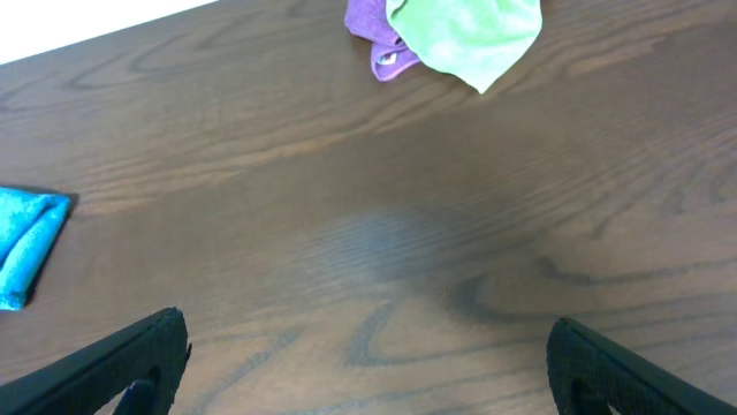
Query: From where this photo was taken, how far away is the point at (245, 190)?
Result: approximately 39.2 centimeters
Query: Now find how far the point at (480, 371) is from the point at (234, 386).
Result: approximately 19.4 centimeters
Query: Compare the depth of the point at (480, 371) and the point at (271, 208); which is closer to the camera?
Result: the point at (480, 371)
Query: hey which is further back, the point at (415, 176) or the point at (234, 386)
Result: the point at (415, 176)
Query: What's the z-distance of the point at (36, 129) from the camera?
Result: approximately 48.9 centimeters
